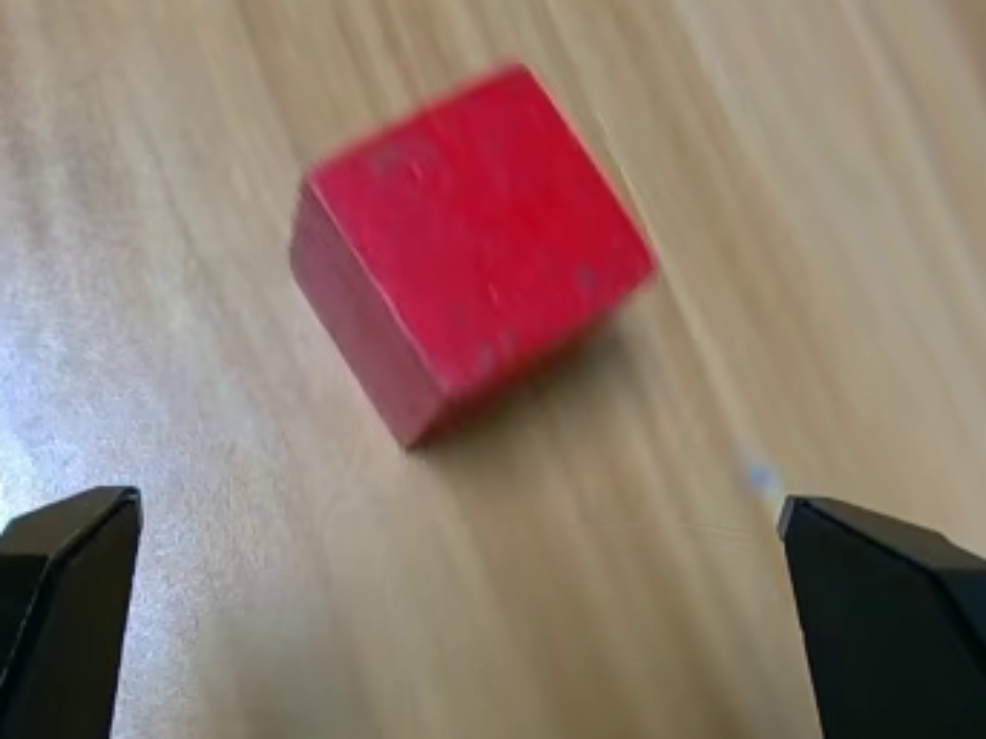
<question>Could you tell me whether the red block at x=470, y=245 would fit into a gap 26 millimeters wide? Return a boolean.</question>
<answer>False</answer>
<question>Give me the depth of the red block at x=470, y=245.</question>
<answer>0.16 meters.</answer>
